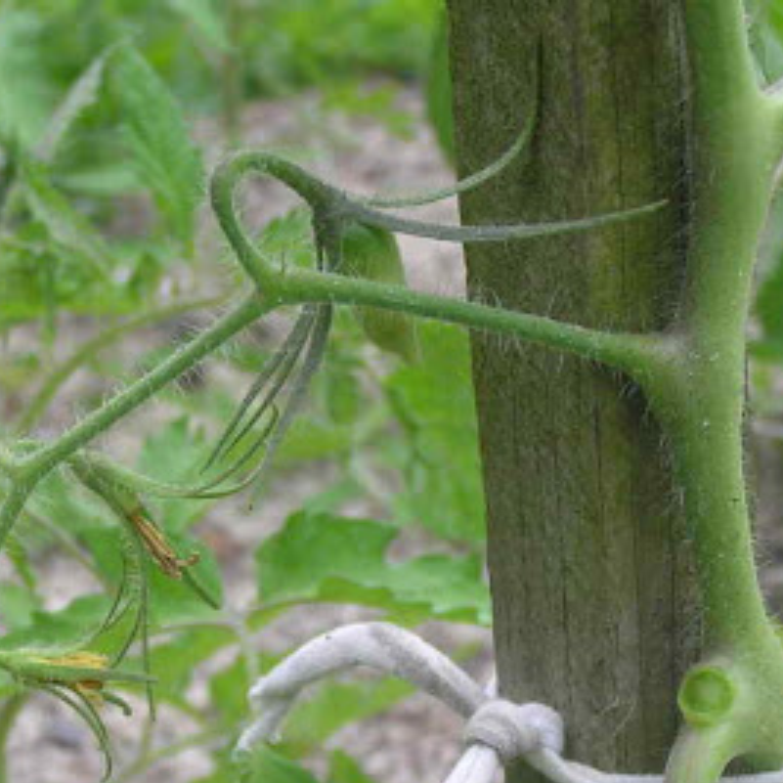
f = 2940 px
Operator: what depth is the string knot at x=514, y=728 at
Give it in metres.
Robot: 0.449 metres.
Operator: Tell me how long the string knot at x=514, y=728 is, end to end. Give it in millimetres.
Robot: It's 15 millimetres long.
